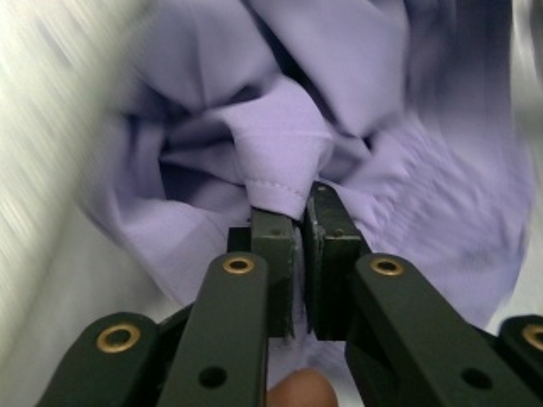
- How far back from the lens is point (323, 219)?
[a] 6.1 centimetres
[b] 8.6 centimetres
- b
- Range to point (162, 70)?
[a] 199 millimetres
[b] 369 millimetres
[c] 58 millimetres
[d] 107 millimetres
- d
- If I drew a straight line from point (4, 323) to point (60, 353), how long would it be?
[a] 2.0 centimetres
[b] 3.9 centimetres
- a
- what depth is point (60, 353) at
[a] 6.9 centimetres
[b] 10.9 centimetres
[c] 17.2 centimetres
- b
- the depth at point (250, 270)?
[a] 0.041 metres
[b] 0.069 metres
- b
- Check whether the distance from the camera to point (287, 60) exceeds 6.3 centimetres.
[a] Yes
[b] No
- a
